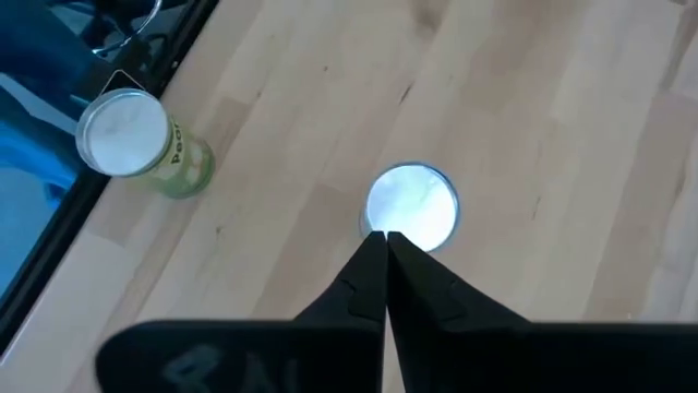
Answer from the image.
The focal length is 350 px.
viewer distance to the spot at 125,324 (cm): 32.5
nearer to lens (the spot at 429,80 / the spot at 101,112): spot at 101,112
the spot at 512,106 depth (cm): 36.8
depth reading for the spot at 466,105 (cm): 36.8
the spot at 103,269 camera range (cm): 33.5
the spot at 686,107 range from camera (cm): 36.9
